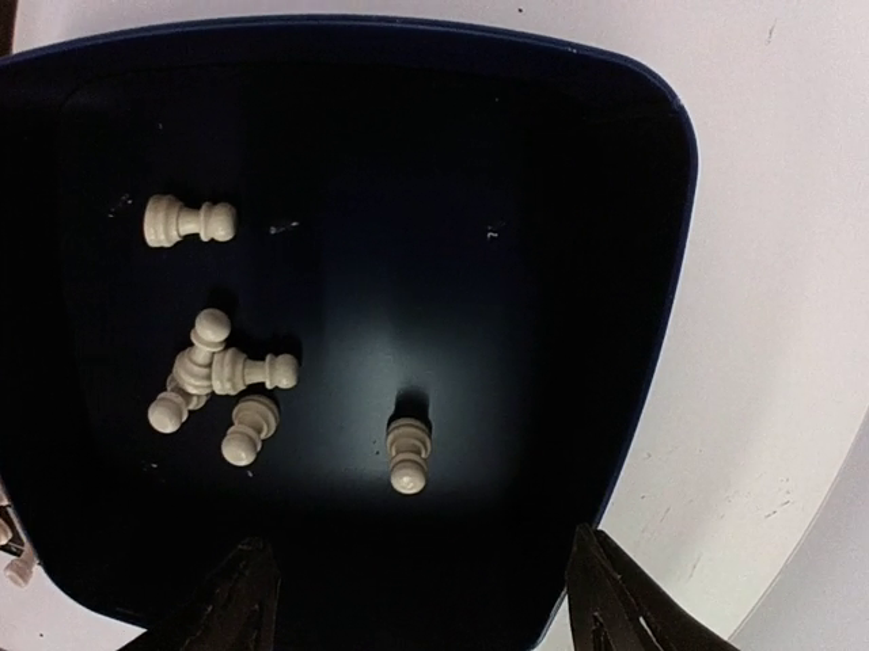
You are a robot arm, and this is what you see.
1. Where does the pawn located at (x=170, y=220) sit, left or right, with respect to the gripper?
Looks like left.
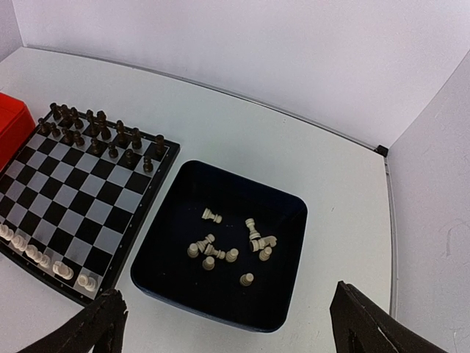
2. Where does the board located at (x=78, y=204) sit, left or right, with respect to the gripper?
Looks like left.
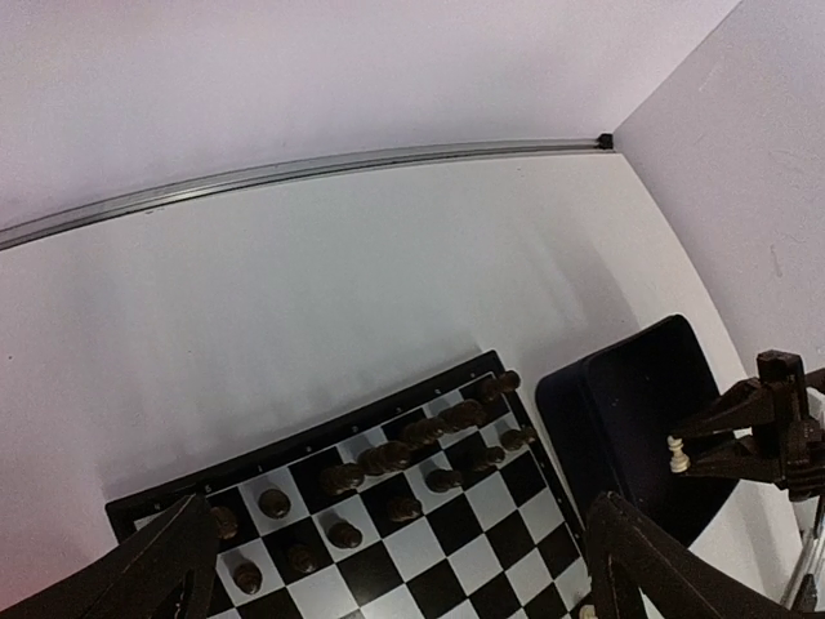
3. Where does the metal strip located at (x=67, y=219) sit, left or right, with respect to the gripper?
Looks like left.
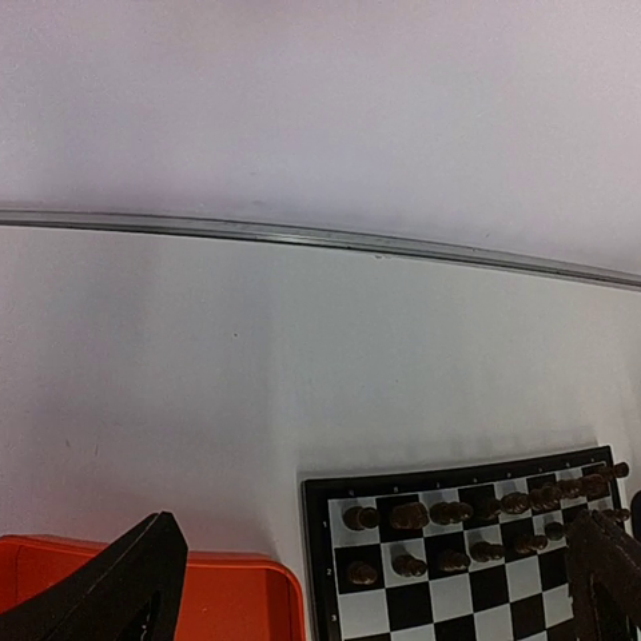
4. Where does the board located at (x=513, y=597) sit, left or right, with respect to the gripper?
Looks like right.
